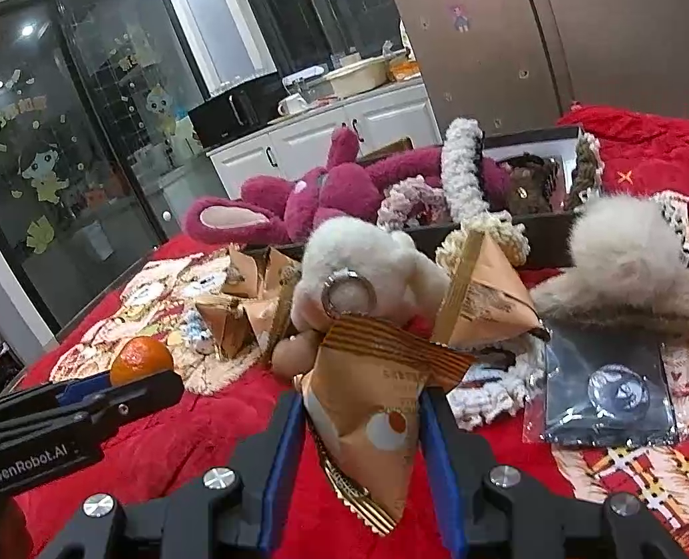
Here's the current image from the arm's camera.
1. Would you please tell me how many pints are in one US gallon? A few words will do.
Eight US pints
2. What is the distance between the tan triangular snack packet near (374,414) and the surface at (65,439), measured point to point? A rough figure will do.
Measured in 3D, the distance from the tan triangular snack packet near (374,414) to the surface at (65,439) is 11cm.
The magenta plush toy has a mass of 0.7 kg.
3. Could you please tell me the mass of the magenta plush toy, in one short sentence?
The magenta plush toy has a mass of 0.7 kg.
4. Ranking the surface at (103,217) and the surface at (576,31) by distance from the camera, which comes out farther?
Between the surface at (103,217) and the surface at (576,31), the greater distance from the camera belongs to the surface at (103,217).
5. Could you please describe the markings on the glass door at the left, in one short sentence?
The glass door is decorated with cartoon character stickers.
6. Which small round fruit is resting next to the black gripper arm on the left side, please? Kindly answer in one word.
Orange
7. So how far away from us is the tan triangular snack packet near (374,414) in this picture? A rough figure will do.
From the look of it, the tan triangular snack packet near (374,414) is 11cm from the camera.
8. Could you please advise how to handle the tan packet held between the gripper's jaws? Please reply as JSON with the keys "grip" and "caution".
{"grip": "gentle and steady", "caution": "avoid squeezing hard, as the packet could burst or its contents could be crushed"}
